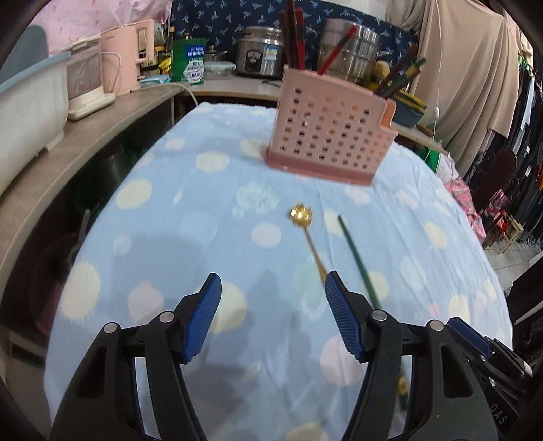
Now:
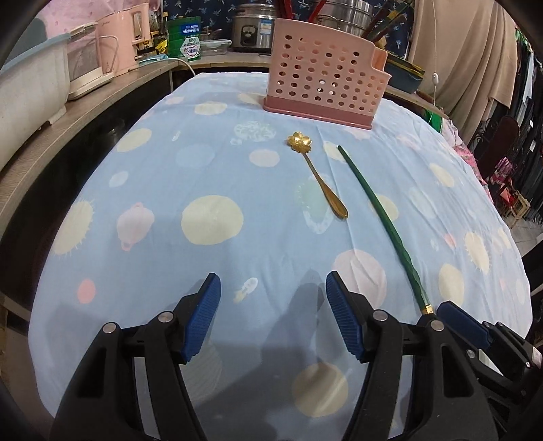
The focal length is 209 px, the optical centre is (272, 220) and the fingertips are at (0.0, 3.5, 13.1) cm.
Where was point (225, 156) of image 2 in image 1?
[228, 232]
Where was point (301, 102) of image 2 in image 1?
[304, 161]
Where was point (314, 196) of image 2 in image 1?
[312, 281]
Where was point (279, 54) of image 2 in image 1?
[286, 109]
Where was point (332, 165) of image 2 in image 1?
[331, 241]
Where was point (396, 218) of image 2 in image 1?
[385, 296]
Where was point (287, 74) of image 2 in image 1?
[293, 131]
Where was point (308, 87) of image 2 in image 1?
[313, 145]
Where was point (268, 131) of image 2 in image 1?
[270, 198]
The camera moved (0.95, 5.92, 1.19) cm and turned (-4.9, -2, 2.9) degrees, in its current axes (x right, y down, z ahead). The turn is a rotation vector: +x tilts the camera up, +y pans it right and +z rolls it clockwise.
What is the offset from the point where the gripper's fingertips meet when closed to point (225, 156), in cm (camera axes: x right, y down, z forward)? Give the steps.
Match in image 1: (228, 232)
Lens distortion: small
With the camera's turn undone = (228, 232) rotated by (4.9, 2, -2.9) degrees = (236, 216)
Disparity in y = 216 − 156 = 60 px
Pixels from centre = 216 − 220 = -4 px
Depth = (focal length × move down − pixels from centre × move ahead) ÷ disparity = (209 × 5.92 − (-4) × 1.19) ÷ 60 = (1237.28 − (-4.76)) ÷ 60 = 1242.04 ÷ 60 = 20.7 cm
Right of the camera ≈ -4.8 cm
Down from the camera ≈ -6.6 cm
From the fingertips = (right, down, depth) − fingertips = (-4.8, -6.6, 20.7) − (0.0, 3.5, 13.1) = (-4.8, -10.1, 7.6) cm
If I closed now, would that point be between the fingertips? no
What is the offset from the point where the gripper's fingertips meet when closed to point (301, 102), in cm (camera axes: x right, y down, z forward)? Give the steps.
Match in image 1: (304, 161)
Lens distortion: too large to triangulate
Estimated depth ≈ 26.9 cm
Right of the camera ≈ 4.3 cm
Down from the camera ≈ -17.1 cm
From the fingertips = (right, down, depth) − fingertips = (4.3, -17.1, 26.9) − (0.0, 3.5, 13.1) = (4.3, -20.6, 13.8) cm
If I closed now, would that point be between the fingertips? no
